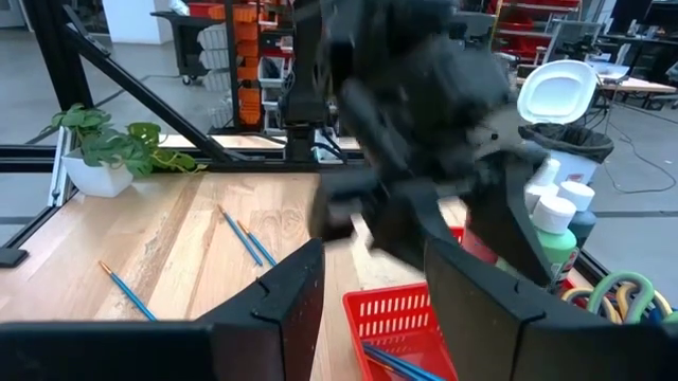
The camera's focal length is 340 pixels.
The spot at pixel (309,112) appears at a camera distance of 59.4 cm.
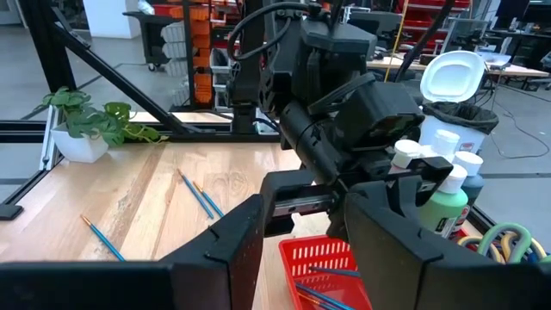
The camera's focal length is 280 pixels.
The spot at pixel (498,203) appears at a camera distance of 189.4 cm.
